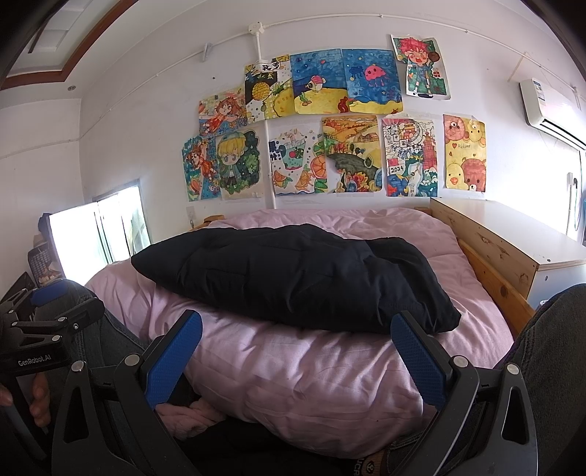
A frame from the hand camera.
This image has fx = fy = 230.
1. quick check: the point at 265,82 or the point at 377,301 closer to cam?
the point at 377,301
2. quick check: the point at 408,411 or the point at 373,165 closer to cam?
the point at 408,411
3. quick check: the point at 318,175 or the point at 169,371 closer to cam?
the point at 169,371
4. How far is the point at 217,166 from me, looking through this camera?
44.5in
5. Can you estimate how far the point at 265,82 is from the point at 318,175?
21.4in
